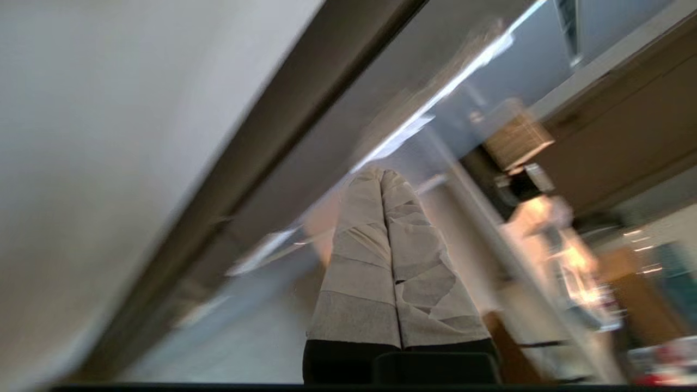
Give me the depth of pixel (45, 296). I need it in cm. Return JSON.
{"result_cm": 31.3}
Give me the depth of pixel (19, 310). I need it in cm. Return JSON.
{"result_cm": 30.6}
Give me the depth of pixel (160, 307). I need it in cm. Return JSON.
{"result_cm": 52.8}
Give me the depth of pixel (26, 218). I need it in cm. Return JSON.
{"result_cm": 21.8}
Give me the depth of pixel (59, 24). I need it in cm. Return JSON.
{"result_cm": 14.1}
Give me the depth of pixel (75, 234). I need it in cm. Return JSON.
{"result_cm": 26.6}
